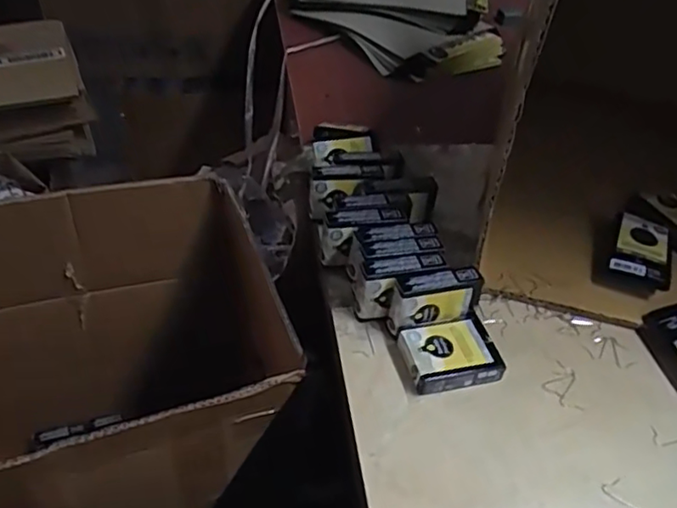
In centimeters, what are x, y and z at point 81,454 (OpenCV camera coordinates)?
(-20.1, 15.7, 48.1)

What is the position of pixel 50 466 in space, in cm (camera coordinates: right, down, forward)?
(-22.3, 16.5, 47.5)

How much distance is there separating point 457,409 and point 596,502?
111 millimetres

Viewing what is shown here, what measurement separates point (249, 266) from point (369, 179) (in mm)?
243

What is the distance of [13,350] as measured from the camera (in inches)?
31.42

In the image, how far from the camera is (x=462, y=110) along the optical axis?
94.0 cm

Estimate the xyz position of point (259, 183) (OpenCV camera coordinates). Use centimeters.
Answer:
(-13.5, -12.1, 104.6)

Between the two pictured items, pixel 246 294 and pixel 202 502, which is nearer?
pixel 202 502

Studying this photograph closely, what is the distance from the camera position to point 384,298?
0.510 m

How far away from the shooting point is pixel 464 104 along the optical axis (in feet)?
3.098

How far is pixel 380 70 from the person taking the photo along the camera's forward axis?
0.880 m

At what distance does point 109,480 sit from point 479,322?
0.342 meters

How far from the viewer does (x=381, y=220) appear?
21.63 inches

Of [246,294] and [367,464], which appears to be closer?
[367,464]

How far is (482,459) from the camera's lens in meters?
0.438

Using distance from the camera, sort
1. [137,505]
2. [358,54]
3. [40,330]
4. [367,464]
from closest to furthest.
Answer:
1. [367,464]
2. [137,505]
3. [40,330]
4. [358,54]

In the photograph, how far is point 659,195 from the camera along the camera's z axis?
64.6cm

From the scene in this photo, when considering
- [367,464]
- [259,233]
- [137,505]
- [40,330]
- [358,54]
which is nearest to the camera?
[367,464]

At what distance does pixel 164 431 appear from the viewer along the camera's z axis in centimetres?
50.5

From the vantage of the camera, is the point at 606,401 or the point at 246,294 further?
the point at 246,294

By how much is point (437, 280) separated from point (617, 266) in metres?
0.192

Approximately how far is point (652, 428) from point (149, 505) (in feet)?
1.443

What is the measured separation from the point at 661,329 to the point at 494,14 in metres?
0.693
